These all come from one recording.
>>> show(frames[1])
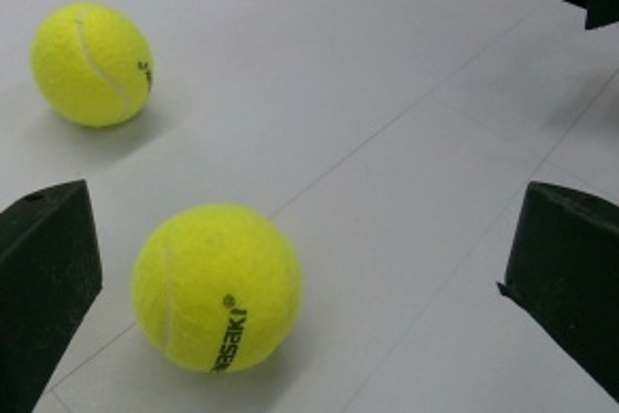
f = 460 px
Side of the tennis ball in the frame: left.
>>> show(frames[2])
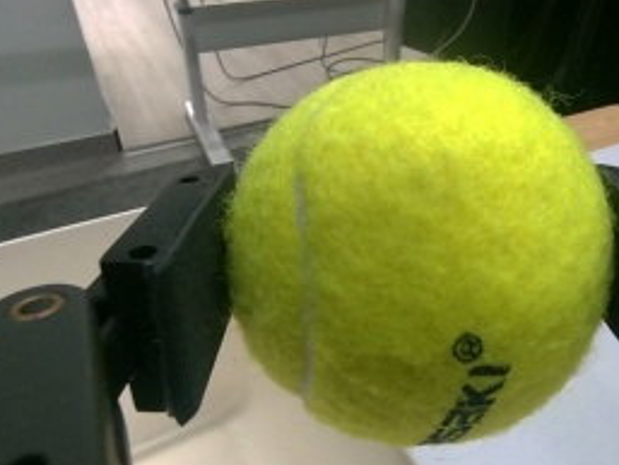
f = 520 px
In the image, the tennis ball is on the right.
